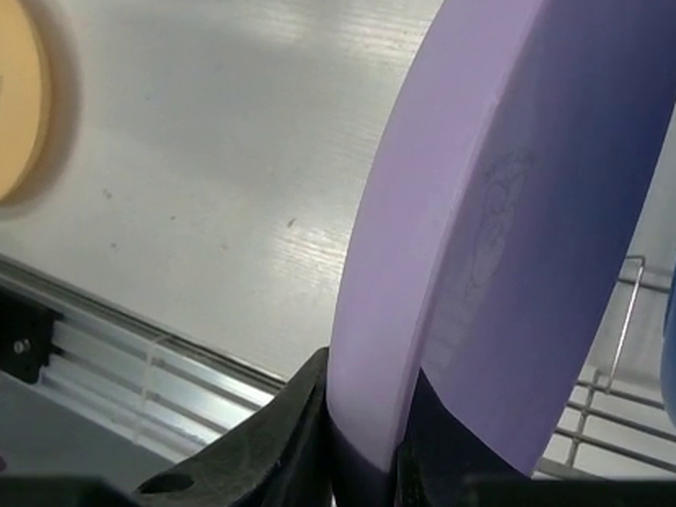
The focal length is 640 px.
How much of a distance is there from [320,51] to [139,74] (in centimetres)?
15.0

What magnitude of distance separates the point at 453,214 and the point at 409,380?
26 mm

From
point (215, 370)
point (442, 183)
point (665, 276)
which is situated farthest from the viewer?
point (215, 370)

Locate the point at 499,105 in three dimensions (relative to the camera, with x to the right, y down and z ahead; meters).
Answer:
(0.023, -0.021, 0.089)

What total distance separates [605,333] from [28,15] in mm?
476

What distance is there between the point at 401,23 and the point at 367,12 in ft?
0.081

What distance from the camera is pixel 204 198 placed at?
477 millimetres

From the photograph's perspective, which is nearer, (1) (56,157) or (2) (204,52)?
(2) (204,52)

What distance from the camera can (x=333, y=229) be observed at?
434 millimetres

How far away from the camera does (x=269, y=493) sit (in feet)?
0.238

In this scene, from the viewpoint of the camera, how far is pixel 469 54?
93mm

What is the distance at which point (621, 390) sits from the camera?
1.183 feet

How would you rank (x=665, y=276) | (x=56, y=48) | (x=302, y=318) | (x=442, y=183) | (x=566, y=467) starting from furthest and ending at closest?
(x=56, y=48) > (x=302, y=318) > (x=566, y=467) > (x=665, y=276) > (x=442, y=183)

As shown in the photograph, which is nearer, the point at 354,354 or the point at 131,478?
the point at 354,354

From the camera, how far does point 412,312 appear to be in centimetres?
9.2

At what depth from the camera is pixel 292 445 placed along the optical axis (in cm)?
8.9

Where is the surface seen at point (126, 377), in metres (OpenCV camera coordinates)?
(-0.170, 0.100, 0.526)

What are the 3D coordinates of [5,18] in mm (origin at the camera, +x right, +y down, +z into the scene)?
(-264, -187, 539)

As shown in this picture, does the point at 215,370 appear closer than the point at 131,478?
Yes

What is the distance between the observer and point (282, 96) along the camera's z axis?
0.441 metres

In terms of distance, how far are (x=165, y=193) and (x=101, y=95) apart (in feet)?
0.307

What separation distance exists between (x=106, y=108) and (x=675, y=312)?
0.442m

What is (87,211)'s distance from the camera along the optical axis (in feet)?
1.731
